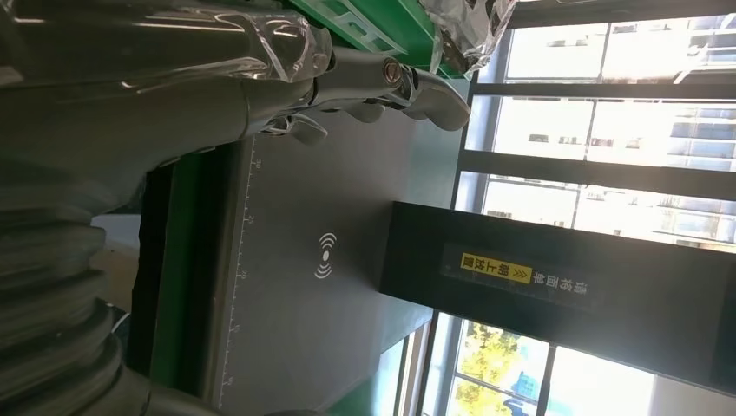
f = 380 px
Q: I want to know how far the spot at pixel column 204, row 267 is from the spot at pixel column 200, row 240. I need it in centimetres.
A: 2 cm
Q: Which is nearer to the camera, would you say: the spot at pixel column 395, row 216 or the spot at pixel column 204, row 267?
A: the spot at pixel column 204, row 267
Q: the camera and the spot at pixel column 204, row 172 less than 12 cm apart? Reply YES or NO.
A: NO
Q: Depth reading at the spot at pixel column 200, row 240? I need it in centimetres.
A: 30 cm
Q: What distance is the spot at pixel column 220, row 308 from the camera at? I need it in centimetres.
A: 30 cm
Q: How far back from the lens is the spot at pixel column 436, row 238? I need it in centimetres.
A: 52 cm
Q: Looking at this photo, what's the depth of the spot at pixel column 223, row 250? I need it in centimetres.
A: 30 cm
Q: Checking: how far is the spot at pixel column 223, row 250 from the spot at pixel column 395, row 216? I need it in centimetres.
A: 30 cm
